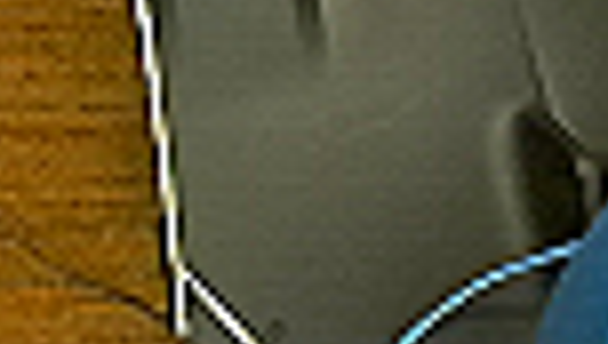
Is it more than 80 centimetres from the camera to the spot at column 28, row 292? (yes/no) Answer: no
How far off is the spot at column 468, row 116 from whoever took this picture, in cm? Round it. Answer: 43 centimetres
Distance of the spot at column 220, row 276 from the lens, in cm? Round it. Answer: 41 centimetres
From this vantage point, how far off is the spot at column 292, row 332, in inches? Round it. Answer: 16 inches
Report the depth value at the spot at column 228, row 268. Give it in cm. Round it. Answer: 41 centimetres
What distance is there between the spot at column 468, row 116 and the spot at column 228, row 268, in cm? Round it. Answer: 17 centimetres
